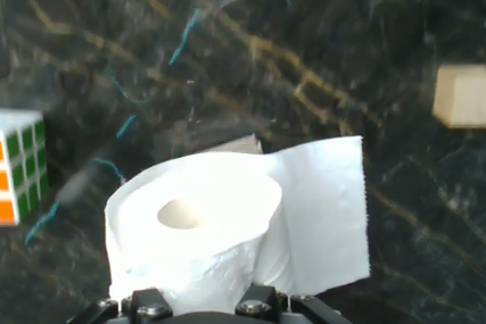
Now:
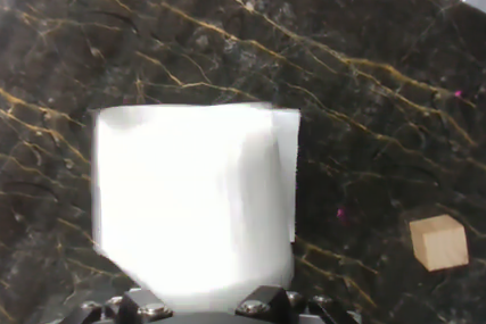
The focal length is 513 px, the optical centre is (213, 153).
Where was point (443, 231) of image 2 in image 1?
[482, 78]
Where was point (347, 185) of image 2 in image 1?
[375, 3]
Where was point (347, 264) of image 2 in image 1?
[348, 107]
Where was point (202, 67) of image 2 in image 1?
out of view
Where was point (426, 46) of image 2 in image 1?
out of view
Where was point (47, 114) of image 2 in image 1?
out of view
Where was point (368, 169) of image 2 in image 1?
out of view
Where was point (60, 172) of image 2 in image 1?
out of view
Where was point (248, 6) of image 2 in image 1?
out of view
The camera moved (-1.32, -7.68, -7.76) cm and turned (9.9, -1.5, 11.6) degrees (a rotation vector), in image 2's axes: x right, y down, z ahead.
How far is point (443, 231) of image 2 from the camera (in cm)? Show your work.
In image 1: (482, 78)
Lens distortion: small
Corrected for the turn = (482, 78) rotated by (-9.9, 1.5, -11.6) degrees = (482, 113)
Parallax in y = 113 - 231 = -118 px
Pixels from centre = 113 - 153 = -40 px
Depth = (focal length × move down - pixels from centre × move ahead) / parallax = (513 × (-7.68) - (-40) × (-7.76)) / (-118) = (-3939.84 - 310.4) / (-118) = -4250.24 / (-118) = 36.0 cm
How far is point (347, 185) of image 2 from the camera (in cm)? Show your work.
In image 1: (375, 3)
Lens distortion: small
Corrected for the turn = (375, 3) rotated by (-9.9, 1.5, -11.6) degrees = (359, 65)
Parallax in y = 65 - 185 = -120 px
Pixels from centre = 65 - 153 = -88 px
Depth = (focal length × move down - pixels from centre × move ahead) / parallax = (513 × (-7.68) - (-88) × (-7.76)) / (-120) = (-3939.84 - 682.88) / (-120) = -4622.72 / (-120) = 38.5 cm
